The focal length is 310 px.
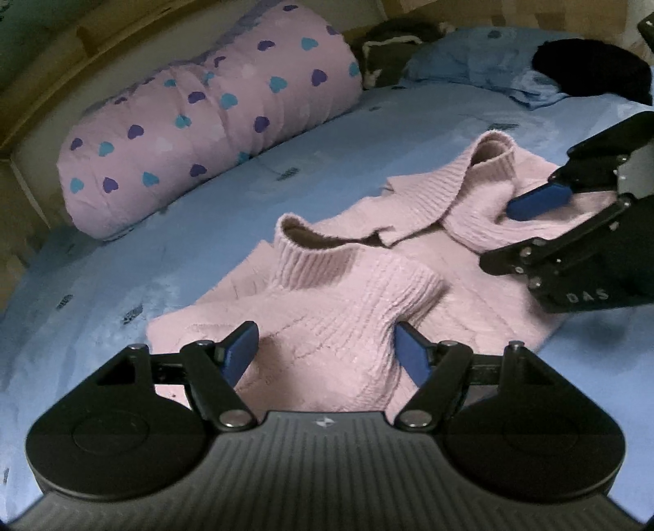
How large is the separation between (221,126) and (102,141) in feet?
1.025

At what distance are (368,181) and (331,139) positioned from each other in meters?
0.279

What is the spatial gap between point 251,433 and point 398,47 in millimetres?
1234

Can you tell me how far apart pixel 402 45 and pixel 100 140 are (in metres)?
1.052

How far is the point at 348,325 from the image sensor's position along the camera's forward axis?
0.164 m

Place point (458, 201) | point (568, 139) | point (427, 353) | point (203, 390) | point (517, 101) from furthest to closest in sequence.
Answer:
point (517, 101) → point (568, 139) → point (458, 201) → point (427, 353) → point (203, 390)

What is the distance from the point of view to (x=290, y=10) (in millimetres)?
635

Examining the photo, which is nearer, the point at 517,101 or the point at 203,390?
the point at 203,390

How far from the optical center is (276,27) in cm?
62.0

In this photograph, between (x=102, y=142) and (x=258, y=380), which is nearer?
(x=258, y=380)

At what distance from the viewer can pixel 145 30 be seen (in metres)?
0.774

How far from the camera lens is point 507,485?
3.5 centimetres

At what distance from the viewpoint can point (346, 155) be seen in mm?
508

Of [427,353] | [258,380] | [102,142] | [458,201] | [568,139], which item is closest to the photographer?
[427,353]

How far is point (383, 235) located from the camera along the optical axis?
211 millimetres

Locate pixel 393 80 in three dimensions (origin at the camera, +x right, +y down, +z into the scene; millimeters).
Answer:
(228, -611, 909)

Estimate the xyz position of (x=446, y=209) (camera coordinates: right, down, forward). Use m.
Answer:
(0.086, -0.035, 0.206)

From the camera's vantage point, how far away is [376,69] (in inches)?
37.32

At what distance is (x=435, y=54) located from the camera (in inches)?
29.45

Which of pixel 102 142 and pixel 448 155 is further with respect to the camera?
pixel 102 142

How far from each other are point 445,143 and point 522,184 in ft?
0.702

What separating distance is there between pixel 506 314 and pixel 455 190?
9.6 centimetres

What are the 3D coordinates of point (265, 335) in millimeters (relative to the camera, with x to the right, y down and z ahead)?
(-37, 46, 176)
